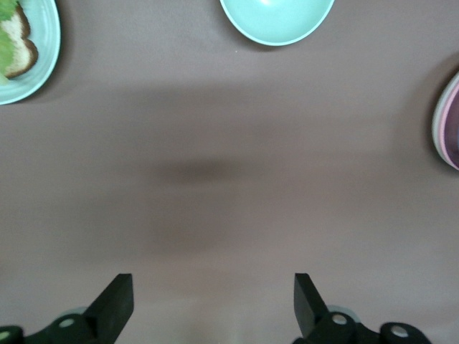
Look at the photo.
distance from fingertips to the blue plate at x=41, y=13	14.1 inches
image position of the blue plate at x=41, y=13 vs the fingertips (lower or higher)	higher
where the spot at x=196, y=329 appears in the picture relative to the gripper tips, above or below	below
